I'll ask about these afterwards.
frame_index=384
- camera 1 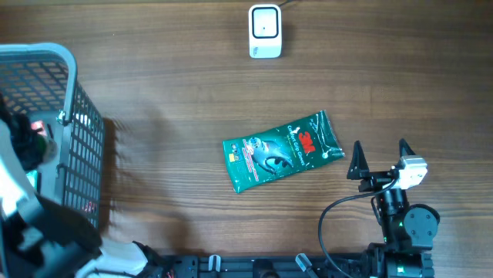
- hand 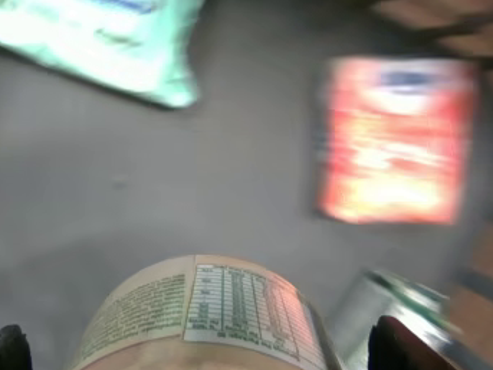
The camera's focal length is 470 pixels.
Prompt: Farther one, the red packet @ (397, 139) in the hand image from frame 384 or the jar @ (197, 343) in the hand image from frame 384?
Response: The red packet.

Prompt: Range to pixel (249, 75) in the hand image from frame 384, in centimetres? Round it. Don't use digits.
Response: Twenty-two centimetres.

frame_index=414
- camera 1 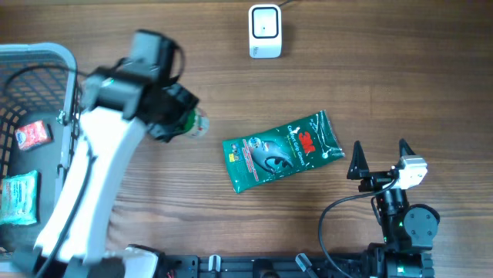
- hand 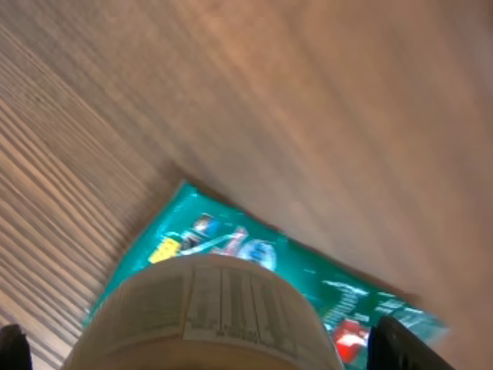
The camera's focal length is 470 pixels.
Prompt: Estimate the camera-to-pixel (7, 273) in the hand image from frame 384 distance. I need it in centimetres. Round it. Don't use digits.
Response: Twenty-one centimetres.

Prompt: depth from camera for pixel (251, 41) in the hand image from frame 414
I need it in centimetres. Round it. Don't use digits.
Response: Thirty-two centimetres.

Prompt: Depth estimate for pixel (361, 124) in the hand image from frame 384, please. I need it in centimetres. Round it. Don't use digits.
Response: Twenty-one centimetres.

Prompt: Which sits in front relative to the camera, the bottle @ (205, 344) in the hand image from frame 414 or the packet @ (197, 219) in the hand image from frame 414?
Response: The bottle.

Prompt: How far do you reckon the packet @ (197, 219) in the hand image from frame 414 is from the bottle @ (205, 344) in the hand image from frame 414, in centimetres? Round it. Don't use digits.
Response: Twenty-seven centimetres.

